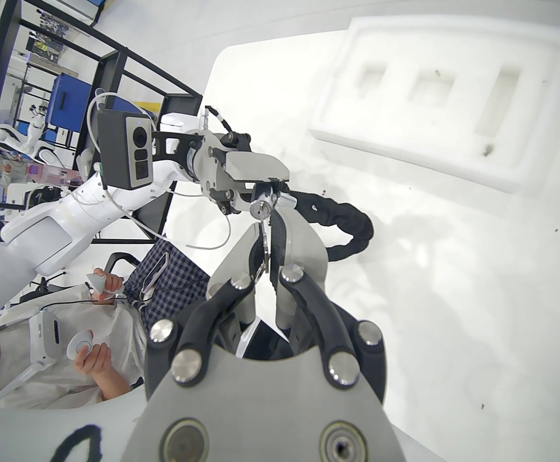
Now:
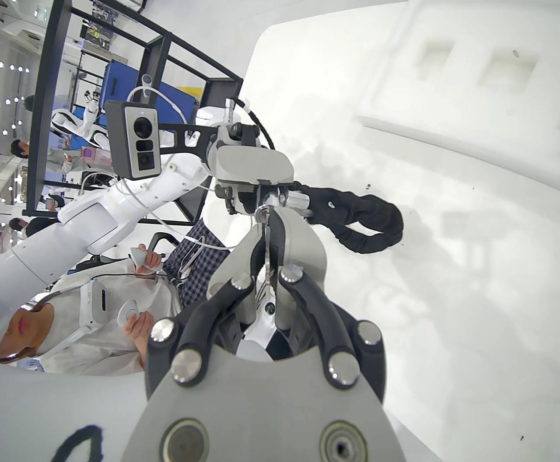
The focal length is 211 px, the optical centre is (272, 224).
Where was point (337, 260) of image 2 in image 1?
hidden
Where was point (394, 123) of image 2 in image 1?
[341, 135]
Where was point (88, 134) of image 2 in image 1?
[32, 151]
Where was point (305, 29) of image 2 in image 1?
[260, 51]
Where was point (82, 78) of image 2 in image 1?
[27, 92]
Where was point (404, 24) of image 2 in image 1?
[345, 50]
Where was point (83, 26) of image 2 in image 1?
[30, 38]
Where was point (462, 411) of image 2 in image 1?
[426, 390]
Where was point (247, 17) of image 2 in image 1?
[205, 36]
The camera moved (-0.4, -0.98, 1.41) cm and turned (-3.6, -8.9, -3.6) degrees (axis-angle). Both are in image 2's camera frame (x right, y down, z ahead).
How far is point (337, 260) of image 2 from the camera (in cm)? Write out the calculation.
Same point in image 1: hidden, so can't triangulate
Depth by eye ≈ 37.6 cm
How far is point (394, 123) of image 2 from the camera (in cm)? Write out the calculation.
Same point in image 1: (341, 135)
Lens distortion: small
Corrected for the turn = (341, 135) rotated by (3.6, 8.9, 3.6) degrees = (389, 118)
Disparity in x = 389 − 394 = -5 px, too small to triangulate
Depth by eye ≈ 28.3 cm
